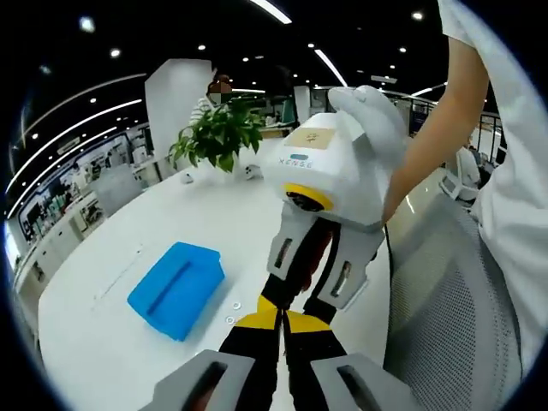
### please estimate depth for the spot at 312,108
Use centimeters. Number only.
391.2

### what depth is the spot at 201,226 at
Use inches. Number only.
17.9

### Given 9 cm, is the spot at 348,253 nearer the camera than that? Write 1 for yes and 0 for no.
0

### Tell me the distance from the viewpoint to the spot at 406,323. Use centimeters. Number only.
18.5

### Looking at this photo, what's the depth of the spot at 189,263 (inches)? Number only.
13.2

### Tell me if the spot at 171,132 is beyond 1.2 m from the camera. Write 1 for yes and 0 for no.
1

